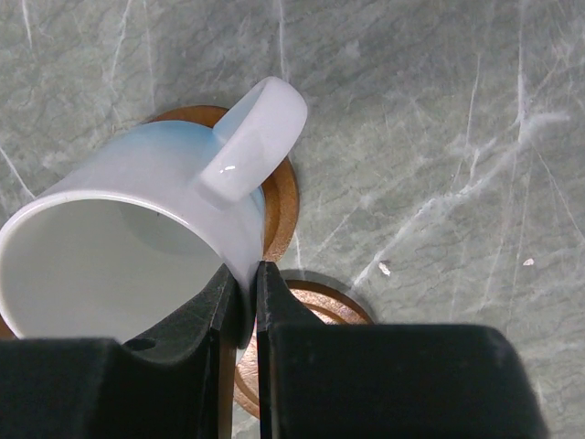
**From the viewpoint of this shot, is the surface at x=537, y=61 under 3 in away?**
No

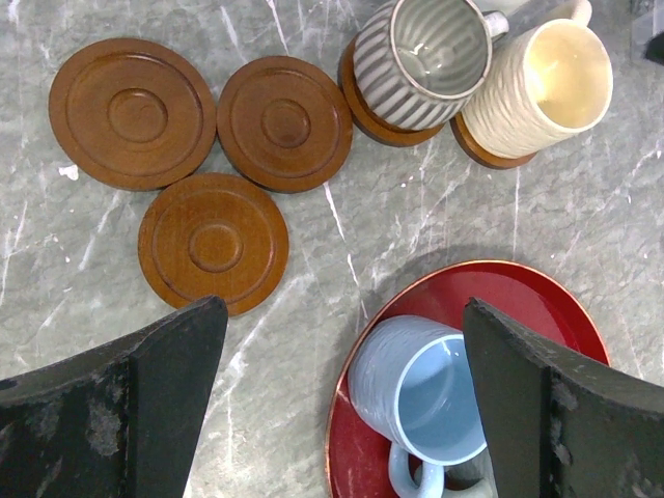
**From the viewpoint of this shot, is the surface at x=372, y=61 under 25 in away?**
Yes

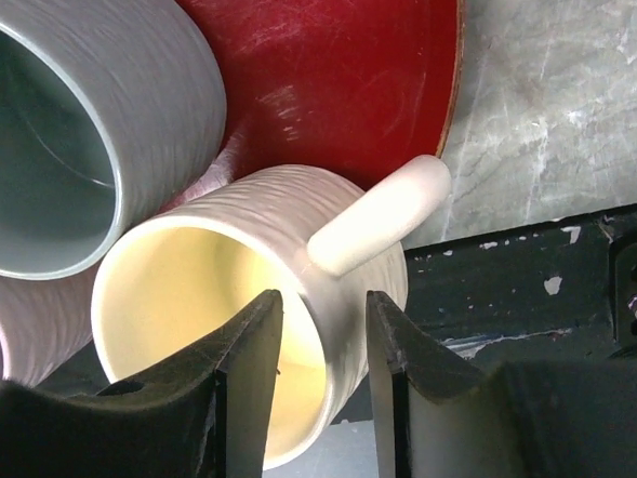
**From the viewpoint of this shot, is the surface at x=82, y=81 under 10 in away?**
Yes

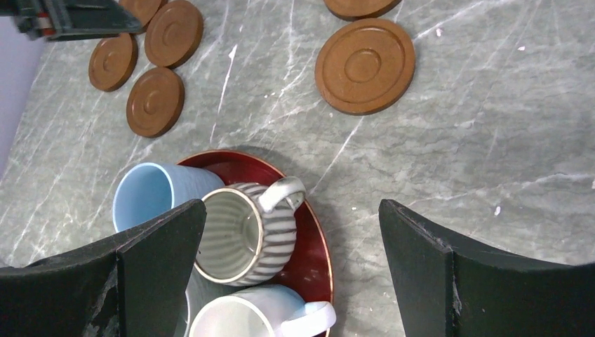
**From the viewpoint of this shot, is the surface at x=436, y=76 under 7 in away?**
No

